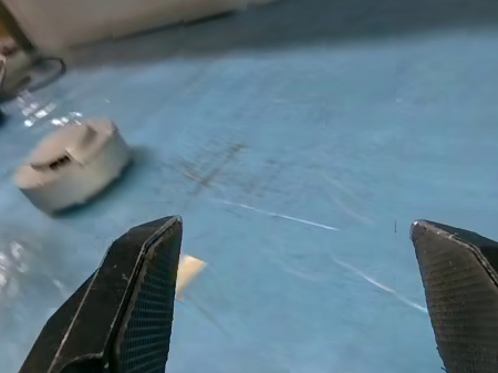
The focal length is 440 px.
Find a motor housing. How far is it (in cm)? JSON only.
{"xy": [72, 164], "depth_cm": 32.2}
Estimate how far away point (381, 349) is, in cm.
15.9
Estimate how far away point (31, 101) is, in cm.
65.8
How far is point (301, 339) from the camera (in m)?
0.175
